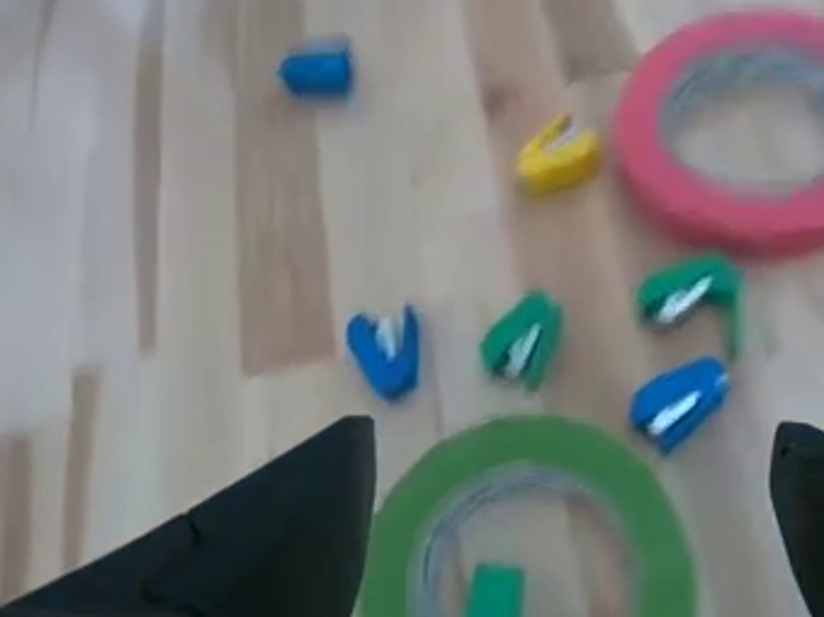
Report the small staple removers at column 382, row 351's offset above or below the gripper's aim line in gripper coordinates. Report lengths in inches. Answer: Move the gripper 3.0 in down.
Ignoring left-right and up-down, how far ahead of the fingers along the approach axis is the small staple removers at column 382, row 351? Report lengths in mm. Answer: 211 mm ahead.
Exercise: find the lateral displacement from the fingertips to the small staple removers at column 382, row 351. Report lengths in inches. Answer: That's 2.4 in left.
